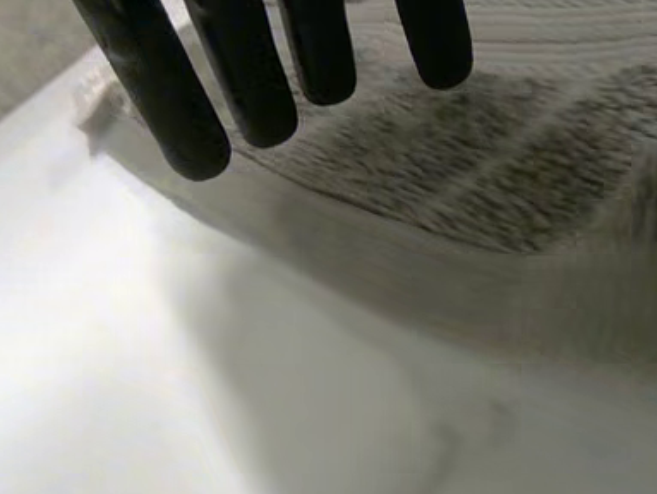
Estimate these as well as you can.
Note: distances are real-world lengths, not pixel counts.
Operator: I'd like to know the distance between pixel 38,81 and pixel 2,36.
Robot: about 42 millimetres
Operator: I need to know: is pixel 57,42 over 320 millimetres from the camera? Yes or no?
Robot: yes
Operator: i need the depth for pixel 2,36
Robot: about 570 millimetres
